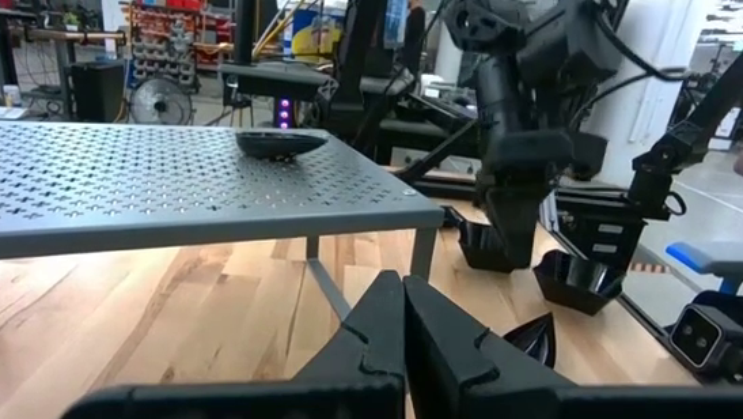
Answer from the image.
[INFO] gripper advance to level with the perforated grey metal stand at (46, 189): 5.0 in
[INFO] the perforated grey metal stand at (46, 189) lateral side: left
